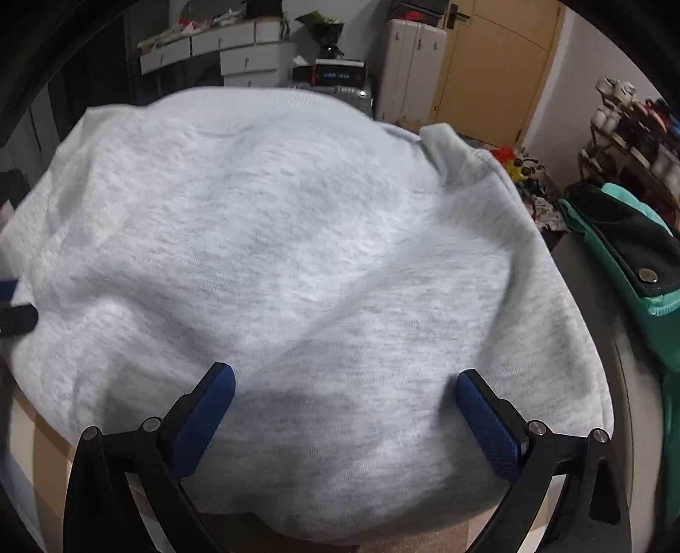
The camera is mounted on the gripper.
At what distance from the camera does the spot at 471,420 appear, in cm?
8.7 cm

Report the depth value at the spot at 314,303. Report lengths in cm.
12.2 cm

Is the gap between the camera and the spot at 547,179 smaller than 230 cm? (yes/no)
yes

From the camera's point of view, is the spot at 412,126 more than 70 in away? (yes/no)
no

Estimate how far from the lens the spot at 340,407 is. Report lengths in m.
0.093 m

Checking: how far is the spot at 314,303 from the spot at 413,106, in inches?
54.2 in

